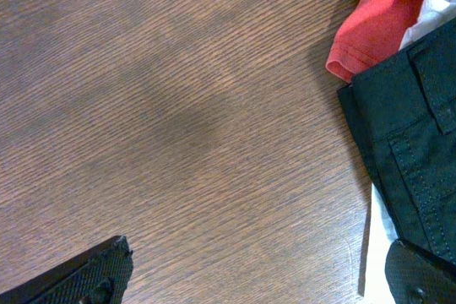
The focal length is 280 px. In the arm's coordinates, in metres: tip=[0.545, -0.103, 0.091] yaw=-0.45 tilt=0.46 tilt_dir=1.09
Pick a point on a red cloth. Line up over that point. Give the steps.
Red cloth: at (372, 29)
Spot straight below the gripper: (257, 205)
Gap right in the image ~ 0.076 m
Gap up in the image ~ 0.117 m
Image right, in the arm's axes = (cos(yaw), sin(yaw)) = (cos(-0.45), sin(-0.45)) = (0.900, -0.435)
Image up, in the arm's axes = (-sin(yaw), cos(yaw)) = (0.435, 0.900)
Move = gap right * image right + gap up * image up = 0.076 * (0.900, -0.435) + 0.117 * (0.435, 0.900) = (0.119, 0.072) m
Target = tip + move = (0.545, -0.103) + (0.119, 0.072) = (0.664, -0.031) m
Length of the move = sqrt(0.119**2 + 0.072**2) = 0.139 m
Lined up to begin with (within 0.02 m)? 0.139 >= 0.02, so no
